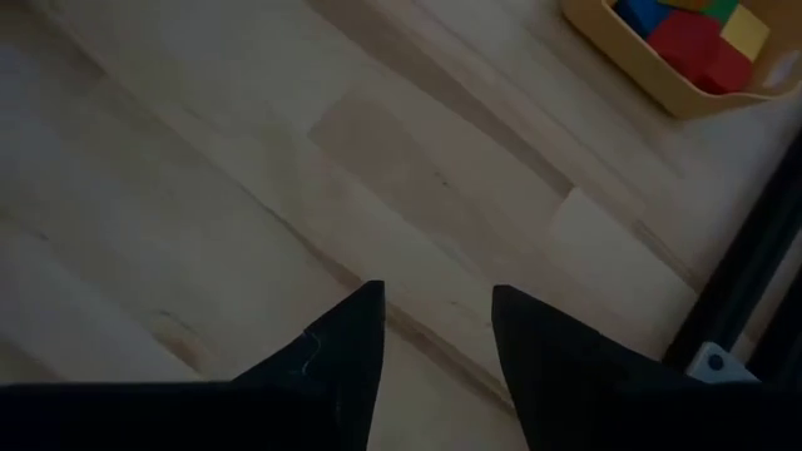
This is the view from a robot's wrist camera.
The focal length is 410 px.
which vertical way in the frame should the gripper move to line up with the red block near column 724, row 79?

Up

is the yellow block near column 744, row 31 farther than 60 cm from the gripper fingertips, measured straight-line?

No

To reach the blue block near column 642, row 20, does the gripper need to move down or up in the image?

Up

